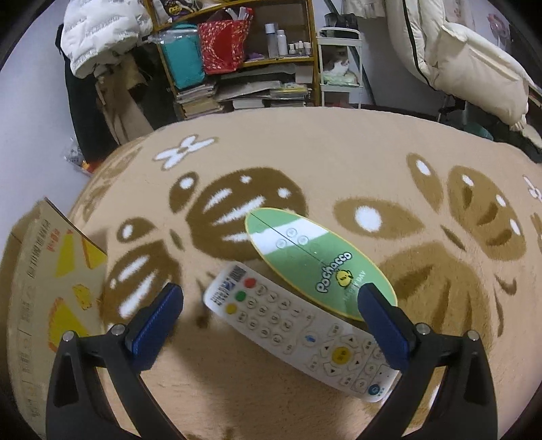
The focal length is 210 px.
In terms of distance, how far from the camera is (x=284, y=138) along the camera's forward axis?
270mm

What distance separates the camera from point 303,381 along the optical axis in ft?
0.364

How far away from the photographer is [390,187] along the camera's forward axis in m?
0.196

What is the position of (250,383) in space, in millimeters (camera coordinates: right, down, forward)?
(-14, 111, 114)

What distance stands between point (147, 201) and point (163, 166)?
0.071 metres

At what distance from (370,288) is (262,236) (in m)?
0.099

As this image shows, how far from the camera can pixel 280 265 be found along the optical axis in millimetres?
156

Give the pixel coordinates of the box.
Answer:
(51, 271)

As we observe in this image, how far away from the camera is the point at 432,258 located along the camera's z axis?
144mm

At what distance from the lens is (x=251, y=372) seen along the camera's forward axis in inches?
4.69

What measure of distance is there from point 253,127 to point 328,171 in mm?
152

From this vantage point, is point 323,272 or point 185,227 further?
point 185,227

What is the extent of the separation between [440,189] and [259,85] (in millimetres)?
928

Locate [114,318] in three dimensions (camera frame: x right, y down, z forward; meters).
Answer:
(-0.152, 0.091, 0.146)

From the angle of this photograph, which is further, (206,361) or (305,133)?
(305,133)

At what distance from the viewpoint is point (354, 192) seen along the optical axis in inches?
7.77

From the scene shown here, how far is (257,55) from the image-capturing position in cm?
74.4

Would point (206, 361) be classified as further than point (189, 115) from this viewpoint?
No
